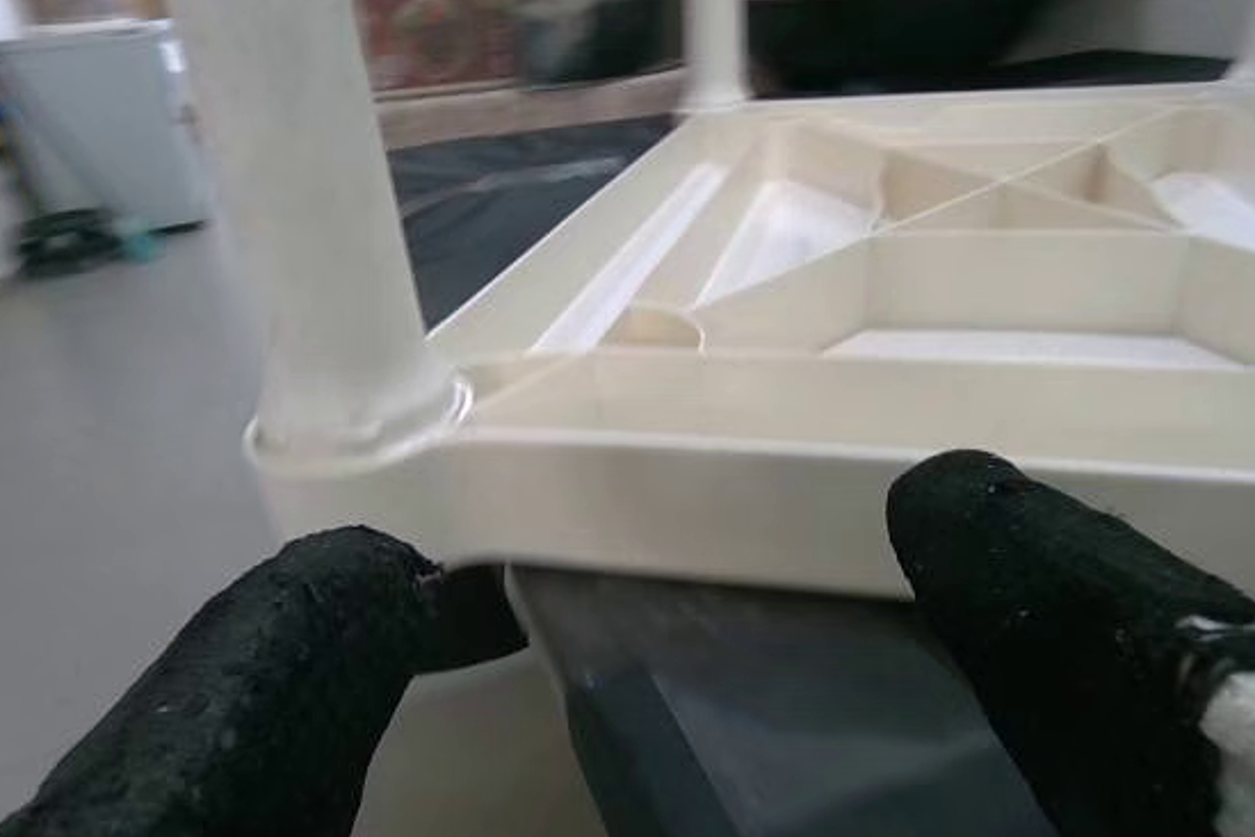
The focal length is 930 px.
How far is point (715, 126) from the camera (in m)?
0.586
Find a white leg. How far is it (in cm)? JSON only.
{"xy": [722, 62], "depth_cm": 61.5}
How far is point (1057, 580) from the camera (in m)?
0.076
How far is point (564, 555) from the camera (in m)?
0.221
